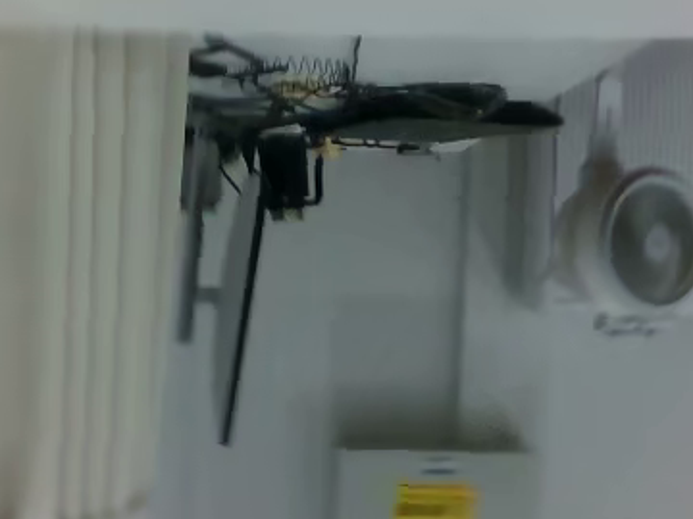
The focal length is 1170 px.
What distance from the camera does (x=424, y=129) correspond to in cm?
191.5

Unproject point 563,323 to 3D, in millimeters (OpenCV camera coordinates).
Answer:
(625, 188, 3437)

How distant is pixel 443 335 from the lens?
3447mm

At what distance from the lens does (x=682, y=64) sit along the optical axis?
2686mm

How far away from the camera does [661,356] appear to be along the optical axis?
344.7 cm

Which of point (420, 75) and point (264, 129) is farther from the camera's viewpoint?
point (264, 129)

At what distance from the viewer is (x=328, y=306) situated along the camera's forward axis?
11.285 feet

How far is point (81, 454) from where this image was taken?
2.535ft

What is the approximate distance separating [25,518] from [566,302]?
2570 mm

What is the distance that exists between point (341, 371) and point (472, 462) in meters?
0.47

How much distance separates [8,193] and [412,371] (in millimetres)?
2790

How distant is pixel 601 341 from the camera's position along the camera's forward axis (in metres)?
3.44

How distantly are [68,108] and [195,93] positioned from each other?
3.404 feet

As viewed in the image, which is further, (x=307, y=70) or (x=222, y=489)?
(x=222, y=489)

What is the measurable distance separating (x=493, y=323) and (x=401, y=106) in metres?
1.78

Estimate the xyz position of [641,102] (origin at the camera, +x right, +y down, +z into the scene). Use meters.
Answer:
(0.654, -0.348, 2.678)

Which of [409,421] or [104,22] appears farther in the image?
[409,421]

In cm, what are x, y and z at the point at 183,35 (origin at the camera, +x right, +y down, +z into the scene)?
(-11.2, -15.5, 80.9)

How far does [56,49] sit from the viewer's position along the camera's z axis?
0.72m

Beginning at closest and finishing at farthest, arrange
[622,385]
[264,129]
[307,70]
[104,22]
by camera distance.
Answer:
1. [104,22]
2. [307,70]
3. [264,129]
4. [622,385]

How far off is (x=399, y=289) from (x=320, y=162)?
87.6cm

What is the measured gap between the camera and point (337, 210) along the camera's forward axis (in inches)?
134.09

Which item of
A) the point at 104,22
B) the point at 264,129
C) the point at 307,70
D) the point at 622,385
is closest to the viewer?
the point at 104,22
